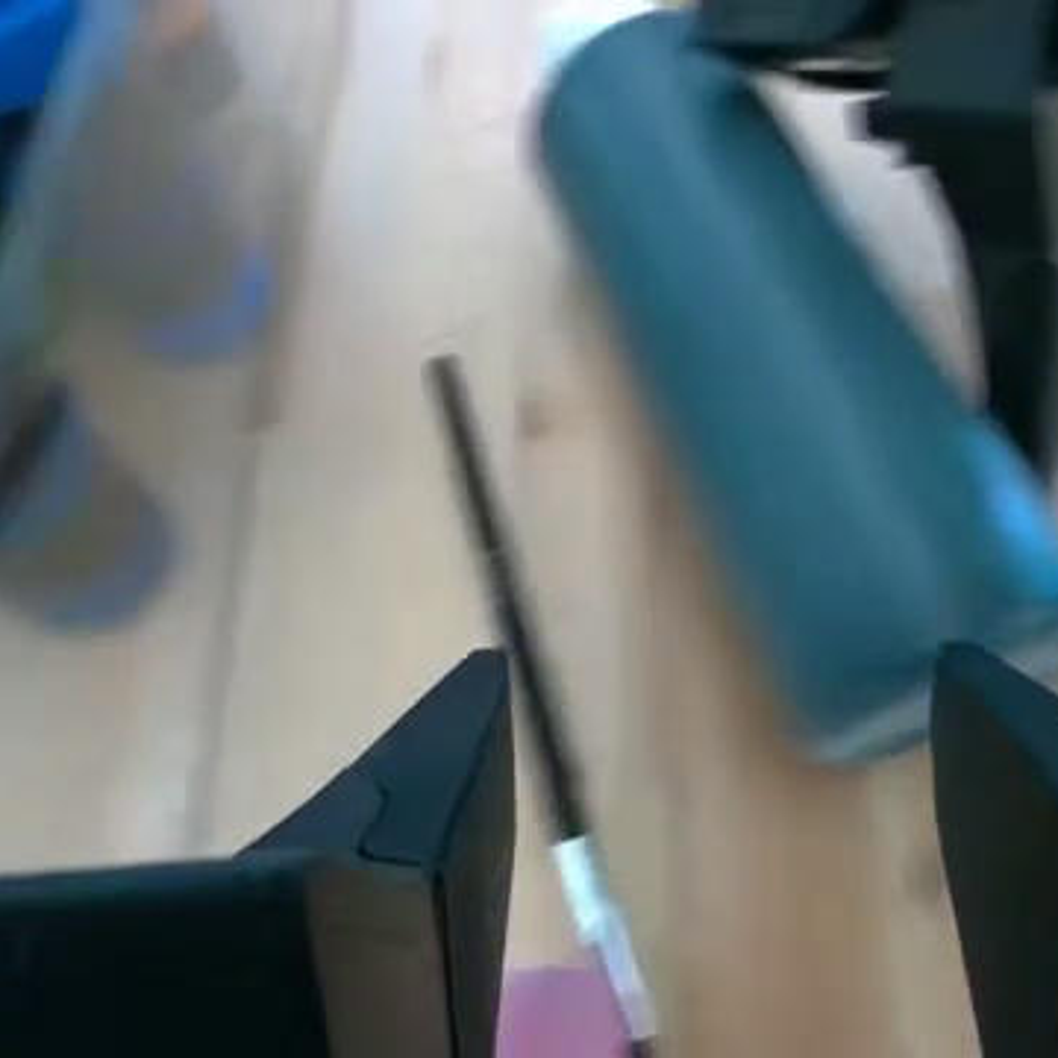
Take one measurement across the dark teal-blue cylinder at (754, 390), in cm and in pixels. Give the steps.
True size ≈ 4.6 cm
Opposite edges: (658, 437), (906, 316)
Apparent size = √((906 − 658)² + (437 − 316)²) = 276 px
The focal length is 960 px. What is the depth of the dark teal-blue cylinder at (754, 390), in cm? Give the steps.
Distance from the camera = focal length × true size / apparent size = 960 × 4.6 / 276 = 16.0 cm
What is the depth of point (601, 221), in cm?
17.8
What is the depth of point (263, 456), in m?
0.193
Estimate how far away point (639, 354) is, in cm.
17.2
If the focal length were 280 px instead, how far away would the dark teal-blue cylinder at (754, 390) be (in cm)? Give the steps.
Distance from the camera = focal length × true size / apparent size = 280 × 4.6 / 276 = 4.7 cm
